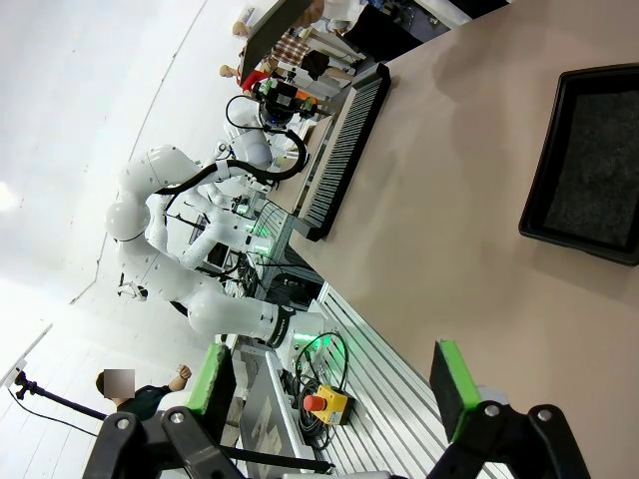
Operator: Camera distance of point [395, 95] in cm? No need to be exact. Don't use digits.
Robot: Seventy-eight centimetres
Operator: Can you see whether point [60, 315] or the black tray seen at [589, 170] is farther from the camera?
Robot: Point [60, 315]
Operator: How far back is point [143, 69] relative to point [493, 267], as seen by the camera in cm? No need to be exact. Don't use digits.
Robot: Three hundred ninety-three centimetres
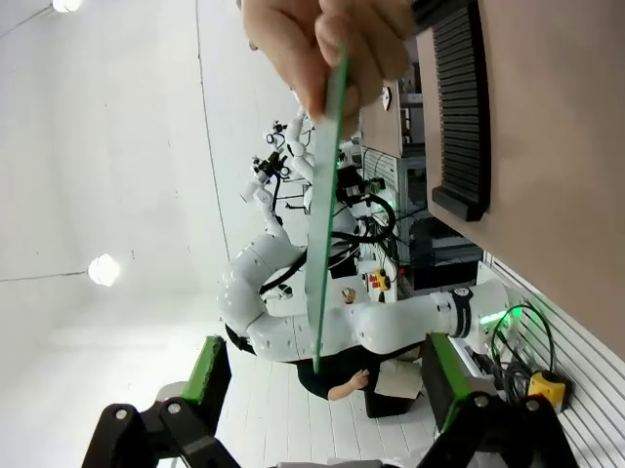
Operator: Camera distance of point [366, 332] in cm? No need to be exact. Don't use digits.
Robot: Seventy-eight centimetres
Operator: Can you see whether point [514, 69] or point [118, 42] is farther from the camera?
Robot: Point [118, 42]
Operator: How far back is point [115, 197] relative to point [487, 227], as seen by the camera in cm? No need to be exact. Don't use digits.
Robot: Four hundred thirty centimetres
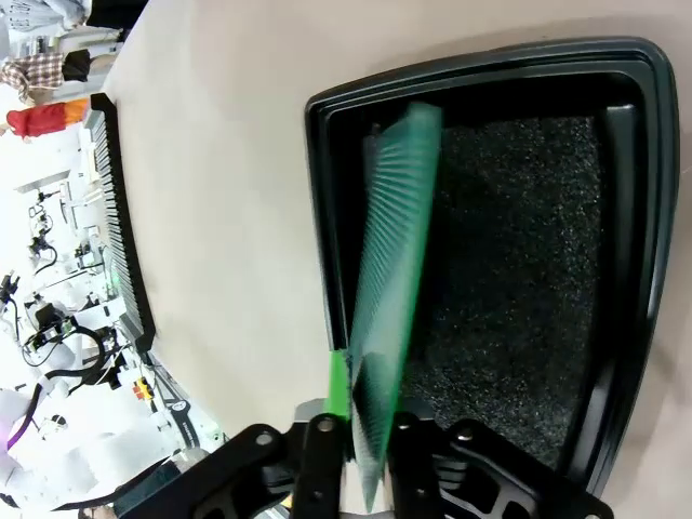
Operator: Camera distance of point [530, 244] in cm? No need to be exact. Don't use digits.
Robot: Twelve centimetres
Operator: Can you see whether point [264, 362] or point [177, 492] is farther from the camera?
Robot: Point [264, 362]
Operator: How far back is point [157, 117] relative to point [468, 287], as seen by the camera in cm? No need to be exact. Don't use digits.
Robot: Twenty-five centimetres
